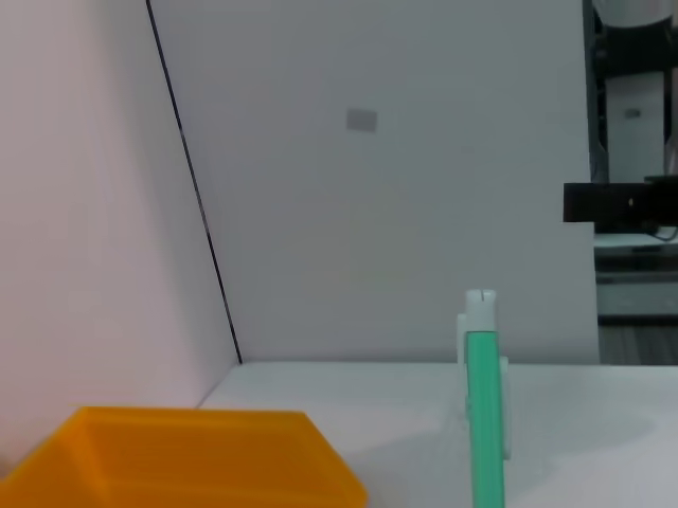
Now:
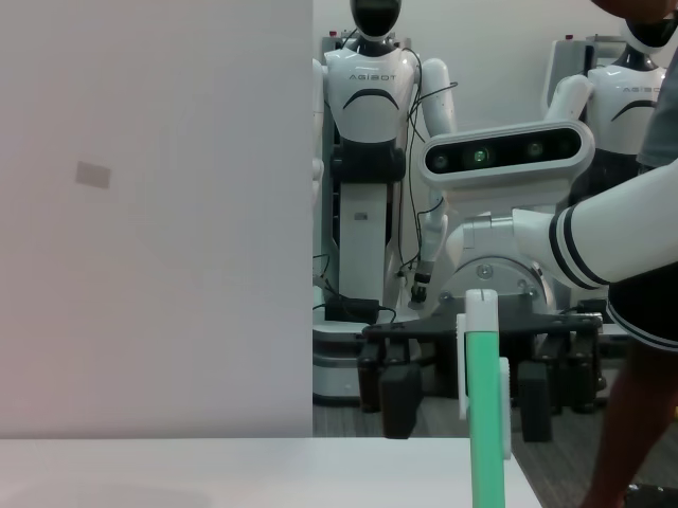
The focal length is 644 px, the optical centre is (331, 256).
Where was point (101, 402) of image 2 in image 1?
[389, 330]
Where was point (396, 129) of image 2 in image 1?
[671, 5]
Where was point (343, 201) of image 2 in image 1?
[610, 99]
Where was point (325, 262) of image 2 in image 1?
[593, 170]
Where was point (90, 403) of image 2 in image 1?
[380, 331]
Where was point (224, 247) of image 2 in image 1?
[493, 175]
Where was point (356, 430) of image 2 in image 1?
[638, 349]
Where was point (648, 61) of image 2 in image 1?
out of view
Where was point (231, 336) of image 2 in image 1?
[507, 264]
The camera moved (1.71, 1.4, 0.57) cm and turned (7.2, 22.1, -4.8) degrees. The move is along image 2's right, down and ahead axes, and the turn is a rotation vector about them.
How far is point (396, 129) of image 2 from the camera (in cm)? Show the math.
In image 1: (671, 5)
Lens distortion: small
With the camera's turn undone = (671, 5) rotated by (-7.2, -22.1, 4.8) degrees = (403, 133)
Disparity in x = 403 - 396 = 7 px, too small to triangulate
Depth by eye: about 215.3 cm
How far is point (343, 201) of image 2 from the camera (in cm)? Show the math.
In image 1: (610, 99)
Lens distortion: small
With the camera's turn undone = (610, 99) rotated by (-7.2, -22.1, 4.8) degrees = (351, 204)
Disparity in x = 351 - 343 = 8 px, too small to triangulate
Depth by eye: about 235.5 cm
